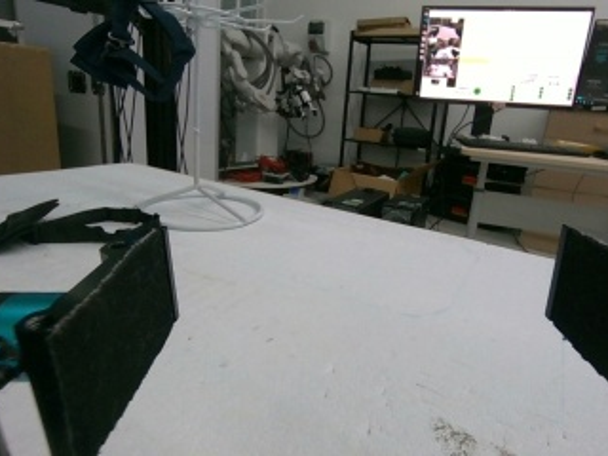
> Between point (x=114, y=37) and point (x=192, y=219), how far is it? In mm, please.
190 mm.
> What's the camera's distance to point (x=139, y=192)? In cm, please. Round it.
53 cm.
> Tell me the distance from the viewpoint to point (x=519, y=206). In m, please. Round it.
1.74 m.
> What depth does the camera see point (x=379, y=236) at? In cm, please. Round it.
42 cm.
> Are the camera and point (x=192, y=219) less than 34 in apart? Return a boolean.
True
